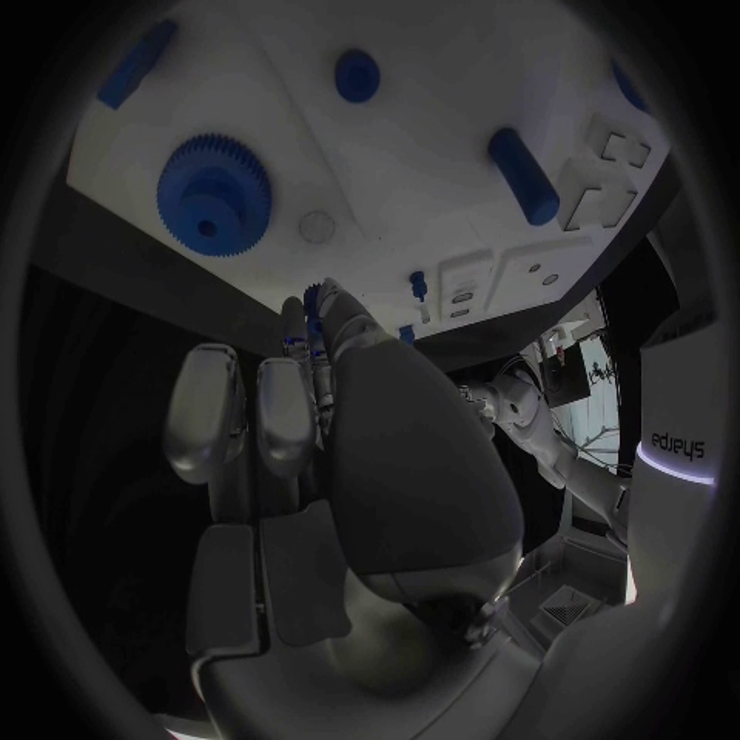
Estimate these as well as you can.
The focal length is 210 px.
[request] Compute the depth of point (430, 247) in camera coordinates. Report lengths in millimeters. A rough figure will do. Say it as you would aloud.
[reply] one hundred fifty millimetres
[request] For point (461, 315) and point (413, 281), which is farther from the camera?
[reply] point (461, 315)
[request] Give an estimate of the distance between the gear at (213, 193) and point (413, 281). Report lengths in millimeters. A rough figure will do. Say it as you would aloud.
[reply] one hundred sixty-three millimetres
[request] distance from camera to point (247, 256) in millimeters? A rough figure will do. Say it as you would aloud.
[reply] one hundred twenty-six millimetres
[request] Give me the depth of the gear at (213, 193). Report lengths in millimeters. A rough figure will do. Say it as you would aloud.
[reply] sixty-three millimetres
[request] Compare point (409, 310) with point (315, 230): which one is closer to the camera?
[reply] point (315, 230)
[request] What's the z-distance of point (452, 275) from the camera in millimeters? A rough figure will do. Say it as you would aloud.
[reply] one hundred seventy-two millimetres
